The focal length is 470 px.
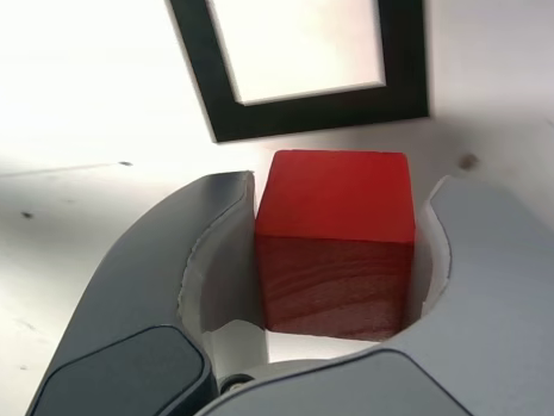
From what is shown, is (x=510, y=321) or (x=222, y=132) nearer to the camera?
(x=510, y=321)

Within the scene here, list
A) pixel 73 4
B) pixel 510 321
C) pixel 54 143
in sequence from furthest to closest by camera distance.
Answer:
pixel 54 143
pixel 73 4
pixel 510 321

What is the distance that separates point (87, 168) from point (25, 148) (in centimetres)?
3.7

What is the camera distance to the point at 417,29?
6.87 inches

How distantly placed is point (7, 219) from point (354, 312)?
0.831 feet

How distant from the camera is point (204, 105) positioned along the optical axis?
21.1 cm

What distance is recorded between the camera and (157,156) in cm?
23.3

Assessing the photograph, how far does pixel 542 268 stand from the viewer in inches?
2.97

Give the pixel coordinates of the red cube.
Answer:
[336, 243]

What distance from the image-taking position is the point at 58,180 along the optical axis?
25.7 centimetres

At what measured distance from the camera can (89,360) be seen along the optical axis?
7.0 cm

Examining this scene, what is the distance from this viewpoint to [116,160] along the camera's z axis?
0.240 metres

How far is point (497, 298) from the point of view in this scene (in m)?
0.070

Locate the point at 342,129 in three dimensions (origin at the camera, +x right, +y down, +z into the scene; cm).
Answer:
(2.8, -3.4, 20.4)

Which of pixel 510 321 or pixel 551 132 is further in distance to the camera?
pixel 551 132

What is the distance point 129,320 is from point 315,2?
0.470 ft

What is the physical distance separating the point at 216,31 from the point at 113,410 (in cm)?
16.1

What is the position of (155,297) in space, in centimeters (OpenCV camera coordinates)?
(-2.1, 1.6, 7.9)
